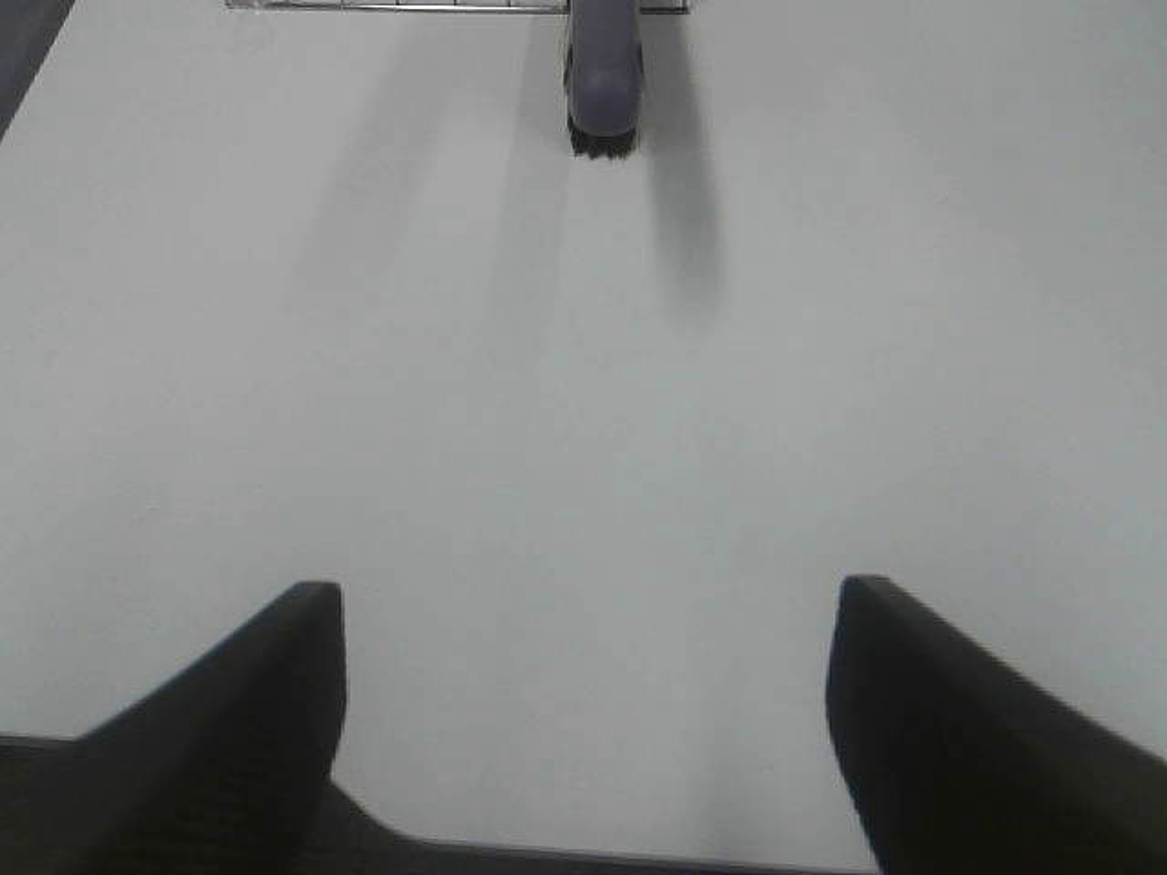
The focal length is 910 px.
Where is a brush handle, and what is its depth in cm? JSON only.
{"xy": [606, 68], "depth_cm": 44.2}
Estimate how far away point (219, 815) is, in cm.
8.1
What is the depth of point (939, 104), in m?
0.50
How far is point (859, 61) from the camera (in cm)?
52.5
